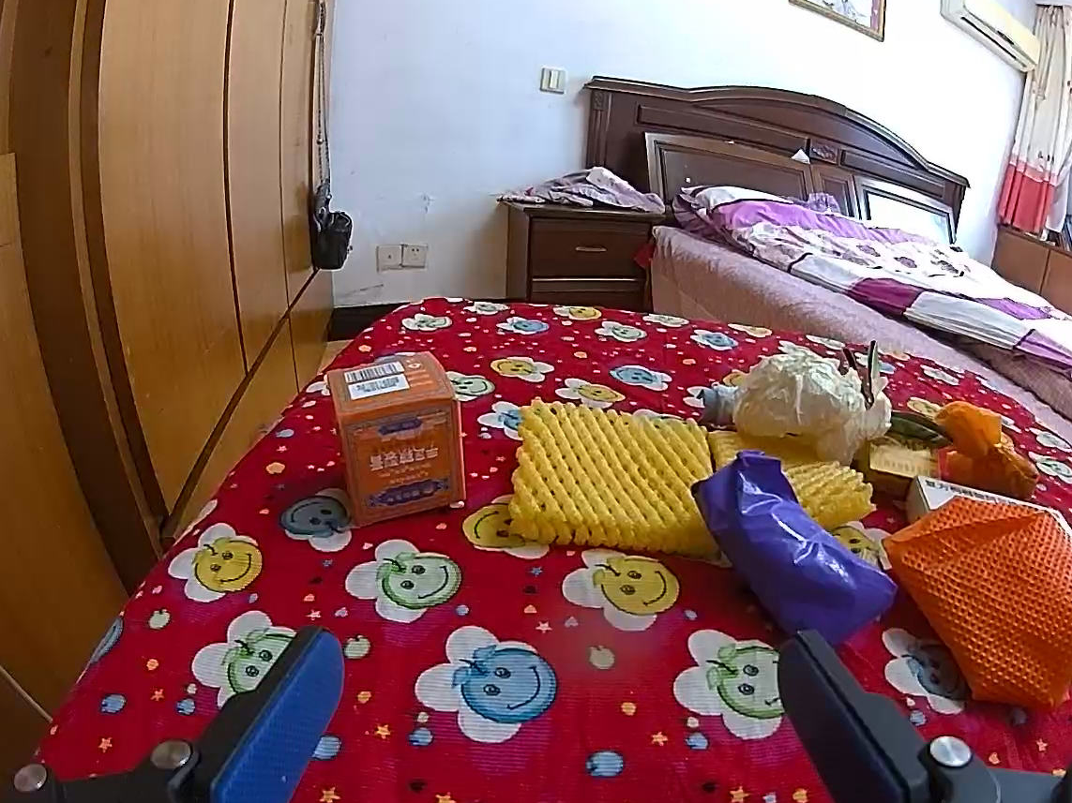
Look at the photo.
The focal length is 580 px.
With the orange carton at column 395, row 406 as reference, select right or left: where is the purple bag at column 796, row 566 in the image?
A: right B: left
A
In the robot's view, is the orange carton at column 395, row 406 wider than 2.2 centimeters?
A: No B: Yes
B
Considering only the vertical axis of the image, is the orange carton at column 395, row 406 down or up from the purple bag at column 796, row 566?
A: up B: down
A
